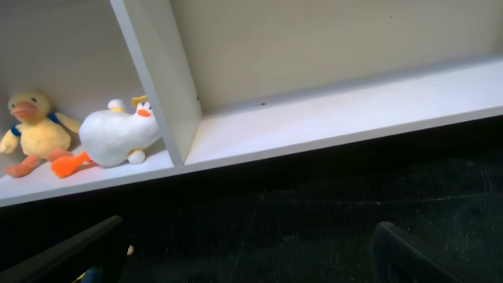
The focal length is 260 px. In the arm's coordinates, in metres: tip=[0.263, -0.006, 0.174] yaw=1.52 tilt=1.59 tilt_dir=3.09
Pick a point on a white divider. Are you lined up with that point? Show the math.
White divider: pixel (145, 16)
Going straight down, the gripper lands: below the picture
Offset right in the picture ≈ -0.105 m
Offset up in the picture ≈ 0.245 m
Picture right, in the arm's axes = (cos(yaw), sin(yaw)) = (cos(1.52), sin(1.52)) = (0.051, 0.999)
Picture up, in the arm's axes = (-sin(yaw), cos(yaw)) = (-0.999, 0.051)
Move = offset right × picture right + offset up × picture up = -0.105 × (0.051, 0.999) + 0.245 × (-0.999, 0.051) = (-0.250, -0.092) m
Goal = tip + move = (0.263, -0.006) + (-0.250, -0.092) = (0.013, -0.098) m
Distance to move = √((-0.250)² + (-0.092)²) = 0.266 m
Lined up (within 0.02 m)? 0.266 ≥ 0.02, so no
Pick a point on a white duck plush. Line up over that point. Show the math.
White duck plush: pixel (118, 134)
Going straight down, the gripper lands: below the picture
Offset right in the picture ≈ -0.187 m
Offset up in the picture ≈ 0.224 m
Picture right, in the arm's axes = (cos(yaw), sin(yaw)) = (cos(1.52), sin(1.52)) = (0.051, 0.999)
Picture up, in the arm's axes = (-sin(yaw), cos(yaw)) = (-0.999, 0.051)
Move = offset right × picture right + offset up × picture up = -0.187 × (0.051, 0.999) + 0.224 × (-0.999, 0.051) = (-0.233, -0.175) m
Goal = tip + move = (0.263, -0.006) + (-0.233, -0.175) = (0.030, -0.181) m
Distance to move = √((-0.233)² + (-0.175)²) = 0.291 m
Lined up to begin with (within 0.02 m)? 0.291 ≥ 0.02, so no
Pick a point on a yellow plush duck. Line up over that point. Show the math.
Yellow plush duck: pixel (44, 137)
Going straight down, the gripper lands: below the picture
Offset right in the picture ≈ -0.346 m
Offset up in the picture ≈ 0.282 m
Picture right, in the arm's axes = (cos(yaw), sin(yaw)) = (cos(1.52), sin(1.52)) = (0.051, 0.999)
Picture up, in the arm's axes = (-sin(yaw), cos(yaw)) = (-0.999, 0.051)
Move = offset right × picture right + offset up × picture up = -0.346 × (0.051, 0.999) + 0.282 × (-0.999, 0.051) = (-0.299, -0.331) m
Goal = tip + move = (0.263, -0.006) + (-0.299, -0.331) = (-0.036, -0.337) m
Distance to move = √((-0.299)² + (-0.331)²) = 0.446 m
Lined up to begin with (within 0.02 m)? 0.446 ≥ 0.02, so no
